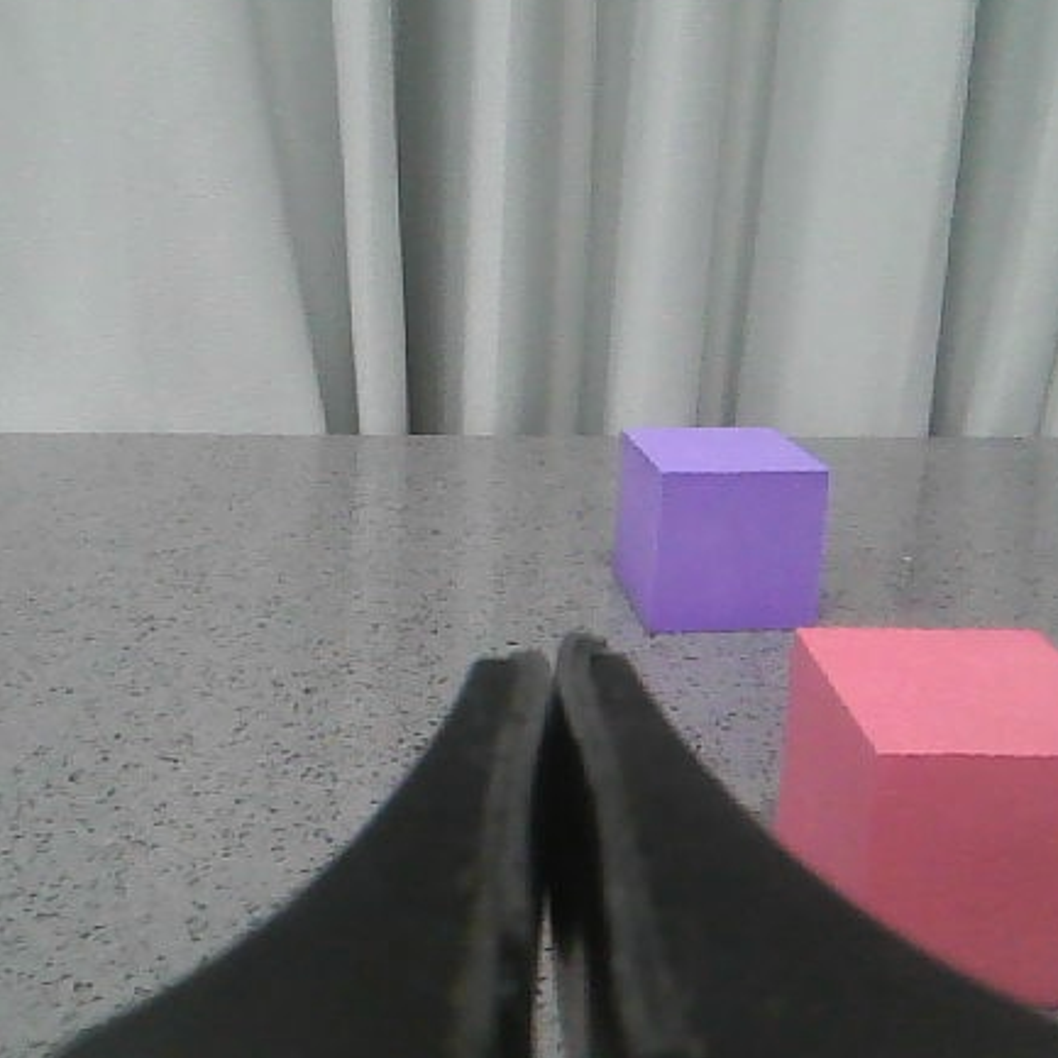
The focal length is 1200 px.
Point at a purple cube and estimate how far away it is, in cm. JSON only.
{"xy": [722, 521], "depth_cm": 41.2}
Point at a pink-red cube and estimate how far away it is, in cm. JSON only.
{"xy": [971, 790], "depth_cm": 23.4}
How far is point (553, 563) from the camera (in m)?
0.485
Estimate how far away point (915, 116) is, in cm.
65.2
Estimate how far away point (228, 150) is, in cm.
61.4
